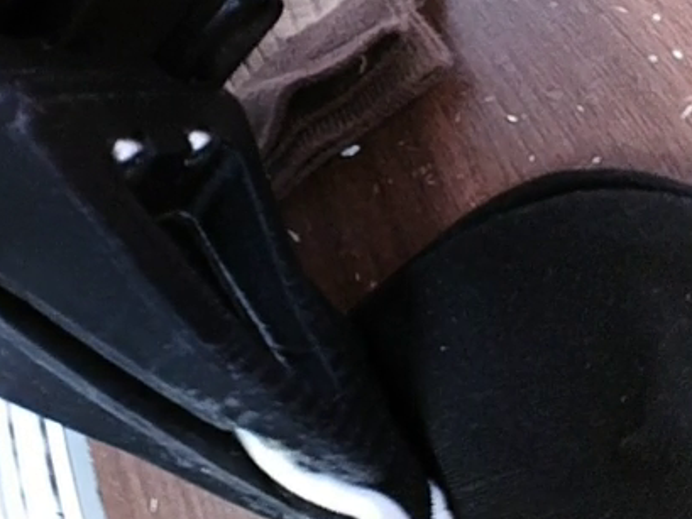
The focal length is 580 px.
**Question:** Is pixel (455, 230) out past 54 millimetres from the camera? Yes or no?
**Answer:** Yes

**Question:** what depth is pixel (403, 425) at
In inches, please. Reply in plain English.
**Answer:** Pixel (403, 425) sits 3.9 inches from the camera.

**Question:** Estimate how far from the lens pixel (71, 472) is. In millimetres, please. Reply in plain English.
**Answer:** Relative to the camera, pixel (71, 472) sits at a depth of 172 millimetres.

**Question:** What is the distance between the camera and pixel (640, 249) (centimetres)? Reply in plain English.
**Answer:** Looking through the camera, pixel (640, 249) is about 8.4 centimetres away.

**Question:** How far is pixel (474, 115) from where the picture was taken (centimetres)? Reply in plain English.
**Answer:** Along the camera's viewing axis, pixel (474, 115) is 11.3 centimetres out.

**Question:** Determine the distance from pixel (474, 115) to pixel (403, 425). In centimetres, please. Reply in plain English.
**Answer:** Taking depth into account, pixel (474, 115) and pixel (403, 425) are 6.3 centimetres apart.

